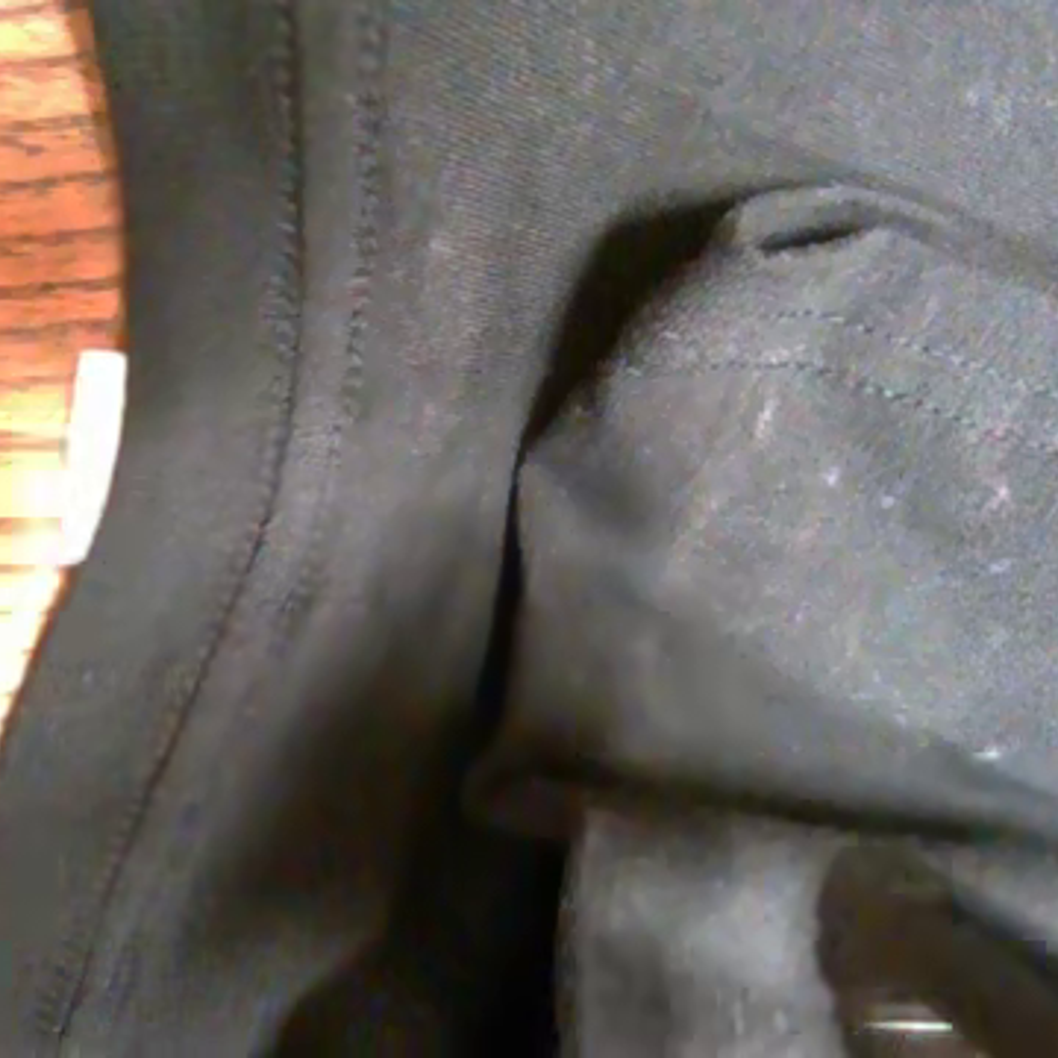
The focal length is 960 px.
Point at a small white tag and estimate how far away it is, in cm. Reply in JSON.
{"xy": [98, 442], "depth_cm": 11.3}
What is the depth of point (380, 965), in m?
0.15
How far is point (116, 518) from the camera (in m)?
0.12
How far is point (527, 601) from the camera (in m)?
0.13
